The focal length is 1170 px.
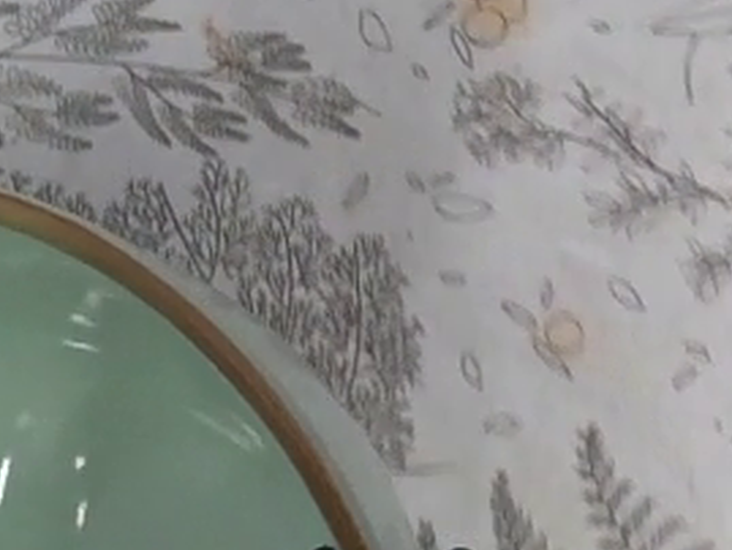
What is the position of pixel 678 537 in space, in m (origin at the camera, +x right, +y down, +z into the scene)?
(0.061, 0.051, 0.221)

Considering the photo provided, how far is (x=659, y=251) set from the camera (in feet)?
0.747

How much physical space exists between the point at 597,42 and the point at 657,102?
0.65 inches

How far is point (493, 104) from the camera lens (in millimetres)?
234

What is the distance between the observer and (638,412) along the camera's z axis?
0.225 metres

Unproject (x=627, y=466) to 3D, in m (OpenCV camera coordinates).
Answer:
(0.051, 0.038, 0.224)

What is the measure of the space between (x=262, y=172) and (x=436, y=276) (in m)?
0.040

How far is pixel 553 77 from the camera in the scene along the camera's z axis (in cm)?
23.4

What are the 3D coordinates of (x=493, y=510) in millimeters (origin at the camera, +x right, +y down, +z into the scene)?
(25, 46, 226)

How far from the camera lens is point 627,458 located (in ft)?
0.735

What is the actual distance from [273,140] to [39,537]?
0.098 meters

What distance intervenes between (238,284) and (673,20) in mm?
100

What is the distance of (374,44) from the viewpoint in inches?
9.38

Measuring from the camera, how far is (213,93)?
241mm

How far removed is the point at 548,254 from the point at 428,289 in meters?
0.024

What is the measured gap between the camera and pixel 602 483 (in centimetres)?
22.4

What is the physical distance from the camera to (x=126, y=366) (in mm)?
163
